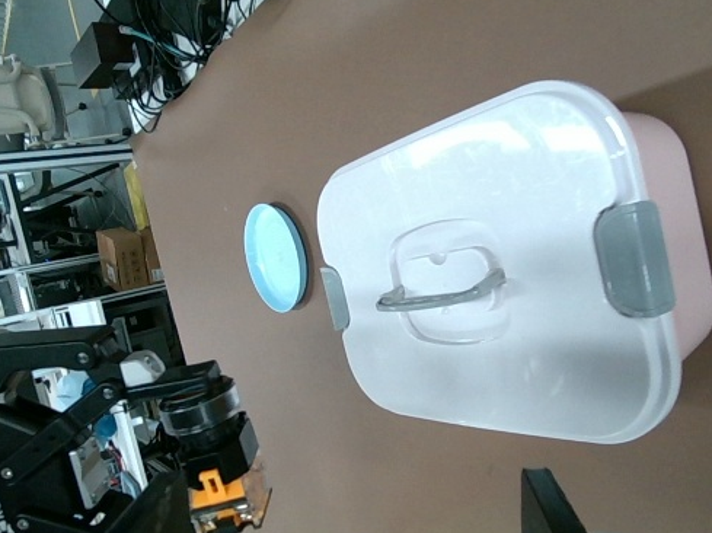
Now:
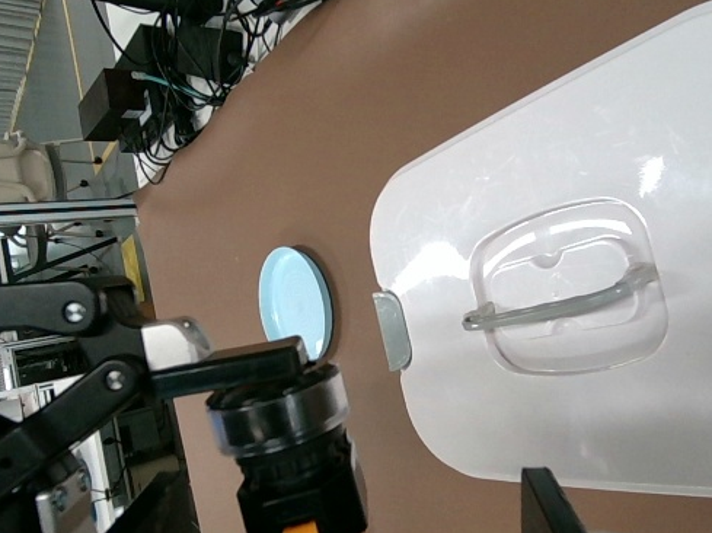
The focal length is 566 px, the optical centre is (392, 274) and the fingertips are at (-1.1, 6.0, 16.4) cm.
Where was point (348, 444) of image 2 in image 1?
[243, 423]
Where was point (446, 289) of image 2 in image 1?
[372, 271]
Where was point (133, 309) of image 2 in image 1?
[115, 347]
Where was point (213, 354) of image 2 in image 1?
[162, 376]
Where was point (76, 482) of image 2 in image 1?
[90, 443]
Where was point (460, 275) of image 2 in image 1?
[381, 262]
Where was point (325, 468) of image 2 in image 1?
[223, 441]
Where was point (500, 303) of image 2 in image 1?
[408, 287]
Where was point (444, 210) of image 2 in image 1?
[369, 209]
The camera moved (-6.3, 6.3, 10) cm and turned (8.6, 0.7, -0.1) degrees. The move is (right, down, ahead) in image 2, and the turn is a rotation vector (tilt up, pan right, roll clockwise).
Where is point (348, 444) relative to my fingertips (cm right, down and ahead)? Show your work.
Same point in image 1: (243, 423)
Lens distortion: small
Without the rotation = (243, 423) rotated by (-8.6, -0.7, 0.1) degrees = (227, 519)
Parallax in x = 227 - 348 = -121 px
Pixels from centre = 227 - 392 = -165 px
Depth = (focal length × move right - pixels from centre × move ahead) / parallax = (566 × (-6.3) - (-165) × 10) / (-121) = (-3565.8 - (-1650)) / (-121) = -1915.8 / (-121) = 15.8 cm
Right of the camera = (x - centre x) × depth / focal length = (348 - 392) × 15.8 / 566 = -1.2 cm
Down from the camera = (y - centre y) × depth / focal length = (444 - 274) × 15.8 / 566 = 4.7 cm
From the fingertips = (right, down, depth) - fingertips = (-1.2, 4.7, 15.8) - (-1.1, 6.0, 16.4) = (-0.1, -1.3, -0.6) cm
Between the fingers? maybe
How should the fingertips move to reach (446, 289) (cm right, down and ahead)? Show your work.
Same point in image 1: (372, 271)
Lens distortion: small
Without the rotation = (372, 271) rotated by (-8.6, -0.7, 0.1) degrees = (365, 357)
Parallax in x = 365 - 446 = -81 px
Pixels from centre = 365 - 392 = -27 px
Depth = (focal length × move right - pixels from centre × move ahead) / parallax = (566 × (-6.3) - (-27) × 10) / (-81) = (-3565.8 - (-270)) / (-81) = -3295.8 / (-81) = 40.7 cm
Right of the camera = (x - centre x) × depth / focal length = (446 - 392) × 40.7 / 566 = 3.9 cm
Down from the camera = (y - centre y) × depth / focal length = (289 - 274) × 40.7 / 566 = 1.1 cm
From the fingertips = (right, down, depth) - fingertips = (3.9, 1.1, 40.7) - (-1.1, 6.0, 16.4) = (5.0, -4.9, 24.3) cm
Between the fingers? no
